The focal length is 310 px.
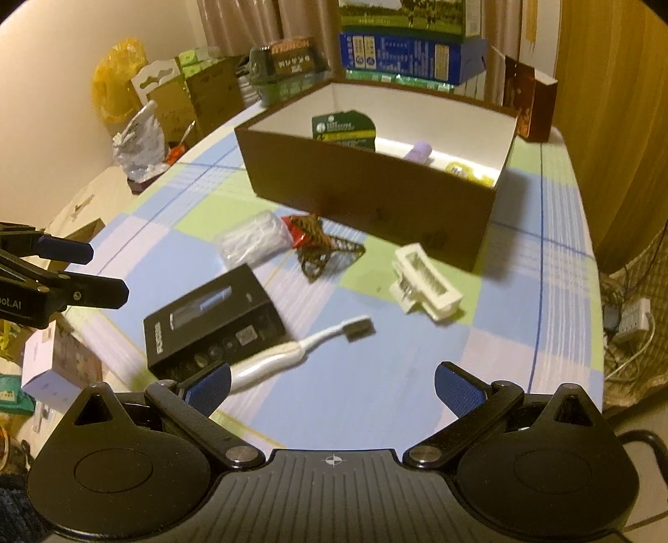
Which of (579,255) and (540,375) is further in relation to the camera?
(579,255)

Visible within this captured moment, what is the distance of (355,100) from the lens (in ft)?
1.613

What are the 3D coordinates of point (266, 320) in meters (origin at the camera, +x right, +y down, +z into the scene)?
(-0.059, 0.029, 0.266)

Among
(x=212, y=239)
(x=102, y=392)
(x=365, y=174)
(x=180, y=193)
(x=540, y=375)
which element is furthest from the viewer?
(x=180, y=193)

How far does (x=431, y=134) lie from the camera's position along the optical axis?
46.5cm

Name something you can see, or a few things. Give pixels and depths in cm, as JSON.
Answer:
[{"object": "brown carton", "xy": [530, 104], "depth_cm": 43.6}, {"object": "white toothbrush", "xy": [292, 351], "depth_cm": 27.7}, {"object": "brown open box", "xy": [375, 196], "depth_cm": 32.7}, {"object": "white hair clip", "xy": [425, 284], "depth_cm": 29.1}, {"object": "black razor box", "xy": [213, 321], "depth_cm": 25.0}]

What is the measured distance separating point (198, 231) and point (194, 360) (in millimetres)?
247

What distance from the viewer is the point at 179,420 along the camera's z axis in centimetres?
6.7

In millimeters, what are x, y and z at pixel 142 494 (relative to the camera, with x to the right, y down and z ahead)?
(-34, 37, 38)

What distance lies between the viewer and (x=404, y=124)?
1.567ft

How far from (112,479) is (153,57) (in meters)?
2.143

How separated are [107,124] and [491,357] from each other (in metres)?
1.966

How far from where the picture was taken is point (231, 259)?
35.1 centimetres

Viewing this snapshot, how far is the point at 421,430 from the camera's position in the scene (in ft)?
0.761

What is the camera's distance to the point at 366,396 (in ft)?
0.844

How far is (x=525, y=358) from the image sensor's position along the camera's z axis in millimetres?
256

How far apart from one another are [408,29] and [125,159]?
1.179 meters

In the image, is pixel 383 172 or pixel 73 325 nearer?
pixel 383 172
